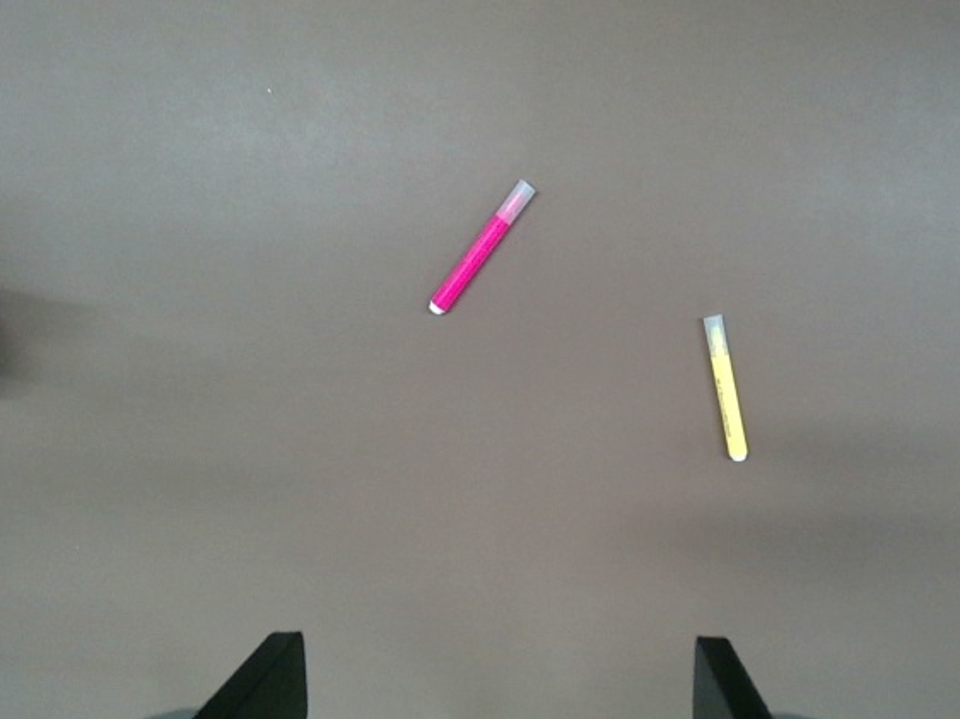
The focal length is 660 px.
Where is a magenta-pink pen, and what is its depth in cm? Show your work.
Position in the image: (453, 286)
Edges: (434, 311), (529, 184)
Size in pixels = sqrt((529 - 434)^2 + (311 - 184)^2) = 159 px
Actual size: about 13.3 cm
Depth = focal length * actual size / size in pixels = 660 * 13.3 / 159 = 55.2 cm
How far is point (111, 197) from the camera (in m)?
0.564
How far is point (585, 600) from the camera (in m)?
0.644
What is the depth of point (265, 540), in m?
0.638
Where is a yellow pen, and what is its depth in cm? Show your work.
Position in the image: (714, 325)
Edges: (712, 317), (739, 460)
Size in pixels = sqrt((739 - 712)^2 + (460 - 317)^2) = 146 px
Actual size: about 13.0 cm
Depth = focal length * actual size / size in pixels = 660 * 13.0 / 146 = 58.8 cm
